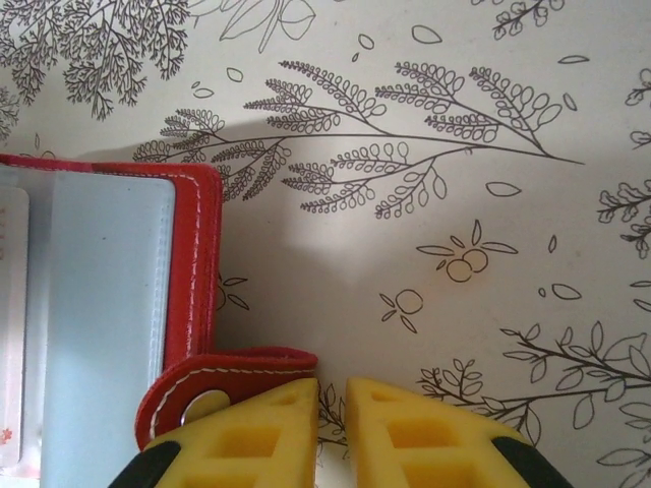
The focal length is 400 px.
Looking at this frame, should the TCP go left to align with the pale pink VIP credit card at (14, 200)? yes
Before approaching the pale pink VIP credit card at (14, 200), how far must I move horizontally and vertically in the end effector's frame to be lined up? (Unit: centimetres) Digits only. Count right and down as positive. -8.5, -3.8
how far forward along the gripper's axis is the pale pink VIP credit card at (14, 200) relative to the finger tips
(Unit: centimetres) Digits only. 3.1
